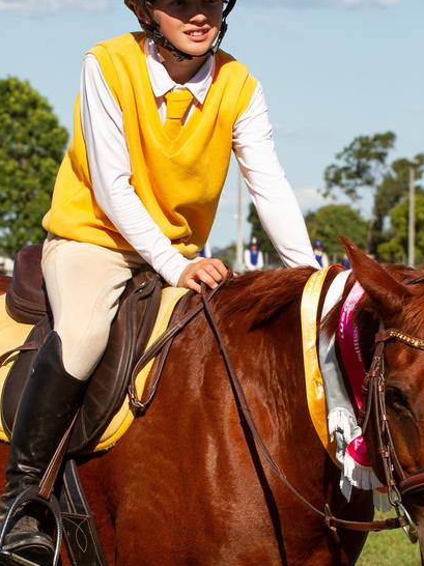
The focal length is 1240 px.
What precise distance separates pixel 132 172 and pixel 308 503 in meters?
1.32

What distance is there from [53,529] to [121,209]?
1.10m

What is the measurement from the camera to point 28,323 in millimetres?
4666

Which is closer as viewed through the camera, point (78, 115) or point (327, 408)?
point (327, 408)

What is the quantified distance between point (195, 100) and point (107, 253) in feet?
2.06

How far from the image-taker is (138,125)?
4355mm

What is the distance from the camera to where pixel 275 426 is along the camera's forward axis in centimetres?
398

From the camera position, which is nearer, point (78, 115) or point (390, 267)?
point (390, 267)

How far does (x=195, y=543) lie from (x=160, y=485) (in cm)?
22

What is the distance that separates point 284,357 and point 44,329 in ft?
3.10

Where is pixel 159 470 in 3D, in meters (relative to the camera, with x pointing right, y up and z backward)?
(-0.17, -0.60, -3.96)

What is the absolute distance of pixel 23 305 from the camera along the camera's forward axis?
4670 millimetres

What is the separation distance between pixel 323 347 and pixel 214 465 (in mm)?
512

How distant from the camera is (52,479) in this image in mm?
4126

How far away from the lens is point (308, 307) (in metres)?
3.97

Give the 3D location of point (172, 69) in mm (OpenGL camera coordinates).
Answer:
(-139, 752, -4439)

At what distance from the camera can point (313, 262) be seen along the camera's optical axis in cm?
451

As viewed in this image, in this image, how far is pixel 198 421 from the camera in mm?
3991

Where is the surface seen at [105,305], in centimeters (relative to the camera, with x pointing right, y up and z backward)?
(-36, -8, -421)

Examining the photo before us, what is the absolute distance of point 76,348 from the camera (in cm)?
411
